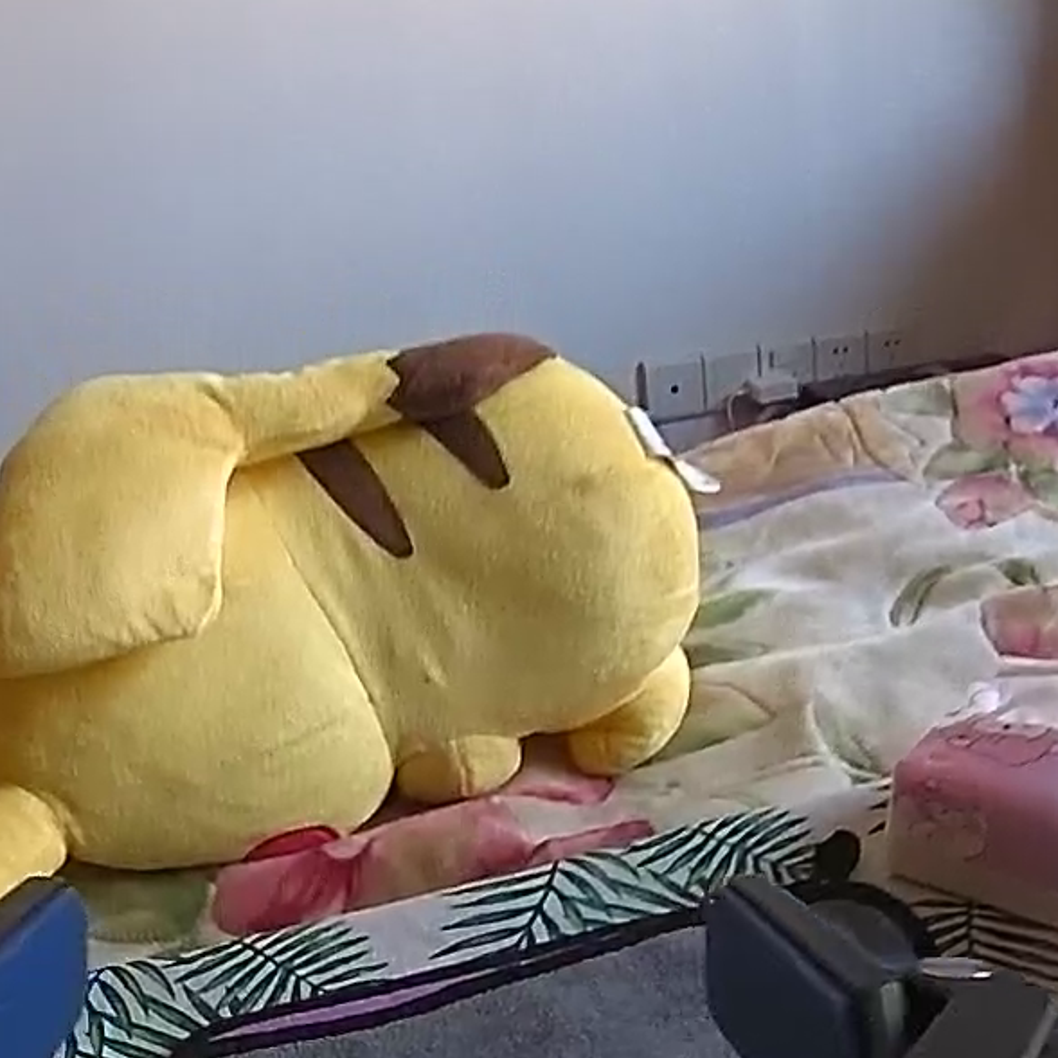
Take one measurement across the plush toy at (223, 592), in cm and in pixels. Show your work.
Physical size ≈ 22.1 cm
Edge pixels: (167, 376), (285, 831)
Size in the image = √((285 - 167)² + (831 - 376)²) = 470 px
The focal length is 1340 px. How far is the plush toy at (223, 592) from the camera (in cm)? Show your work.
Distance from the camera = focal length × physical size / size in the image = 1340 × 22.1 / 470 = 63.0 cm
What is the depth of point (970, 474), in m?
0.912
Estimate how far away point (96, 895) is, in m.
0.601
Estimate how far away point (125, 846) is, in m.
0.601
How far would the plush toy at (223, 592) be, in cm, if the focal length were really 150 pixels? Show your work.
Distance from the camera = focal length × physical size / size in the image = 150 × 22.1 / 470 = 7.1 cm
